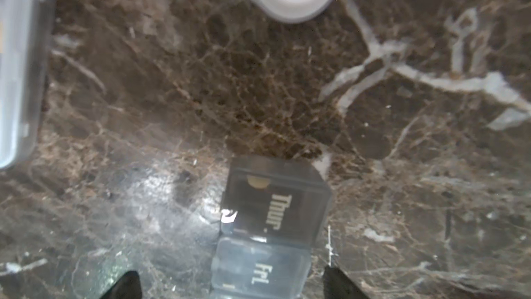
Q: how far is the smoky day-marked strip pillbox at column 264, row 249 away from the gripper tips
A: 1.8 centimetres, roughly.
